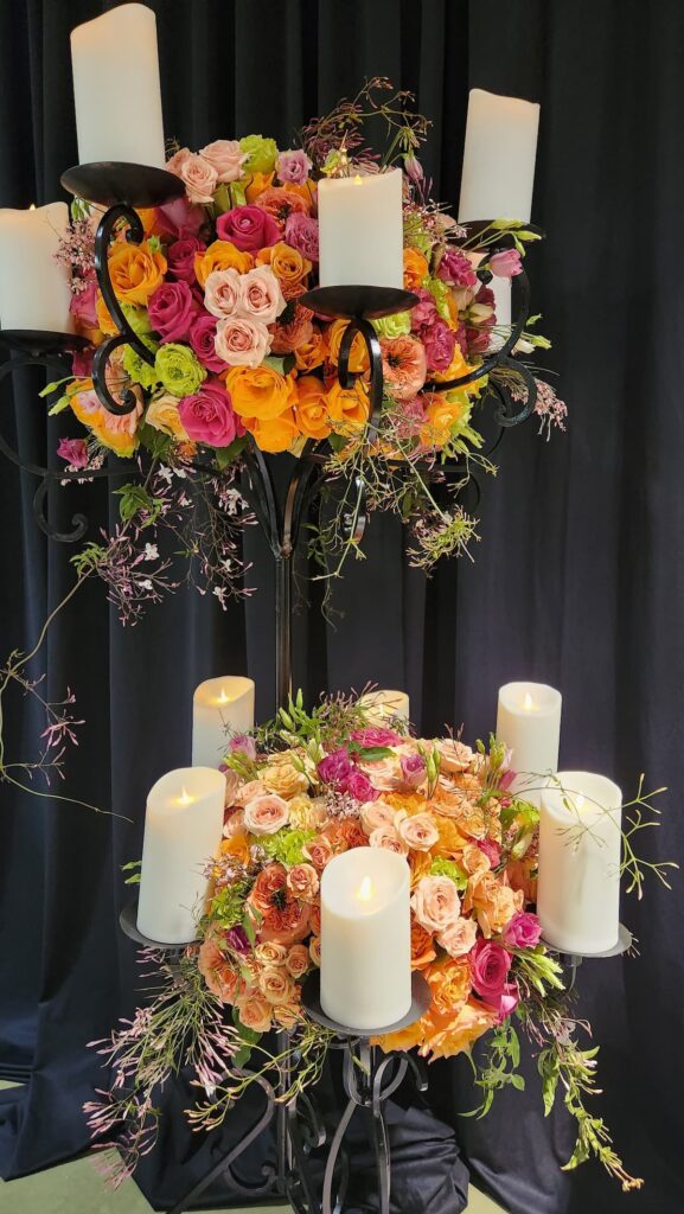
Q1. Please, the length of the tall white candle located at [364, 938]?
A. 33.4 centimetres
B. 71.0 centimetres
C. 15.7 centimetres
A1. C

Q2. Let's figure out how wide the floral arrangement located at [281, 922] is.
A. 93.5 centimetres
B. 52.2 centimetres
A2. B

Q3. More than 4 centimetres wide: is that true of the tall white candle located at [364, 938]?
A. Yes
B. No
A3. A

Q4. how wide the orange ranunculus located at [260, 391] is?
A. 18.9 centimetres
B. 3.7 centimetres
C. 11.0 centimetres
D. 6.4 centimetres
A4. D

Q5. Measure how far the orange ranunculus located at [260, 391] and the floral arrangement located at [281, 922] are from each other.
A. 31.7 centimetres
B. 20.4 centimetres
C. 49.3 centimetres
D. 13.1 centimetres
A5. C

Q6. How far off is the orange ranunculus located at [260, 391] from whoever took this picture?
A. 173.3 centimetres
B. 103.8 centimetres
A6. B

